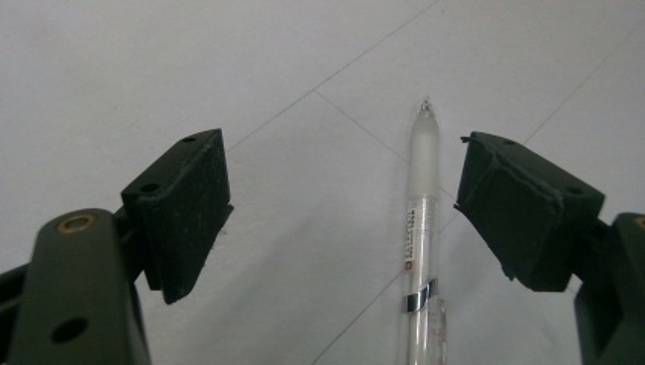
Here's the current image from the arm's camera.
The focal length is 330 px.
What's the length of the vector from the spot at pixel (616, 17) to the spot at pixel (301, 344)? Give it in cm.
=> It's about 23.0 centimetres.
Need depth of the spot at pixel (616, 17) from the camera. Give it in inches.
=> 7.0 inches.
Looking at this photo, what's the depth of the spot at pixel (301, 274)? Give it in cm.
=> Around 12.6 centimetres.
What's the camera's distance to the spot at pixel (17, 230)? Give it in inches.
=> Somewhere near 5.7 inches.
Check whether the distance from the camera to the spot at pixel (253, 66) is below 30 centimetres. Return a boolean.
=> true
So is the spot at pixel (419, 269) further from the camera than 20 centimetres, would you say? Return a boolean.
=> false
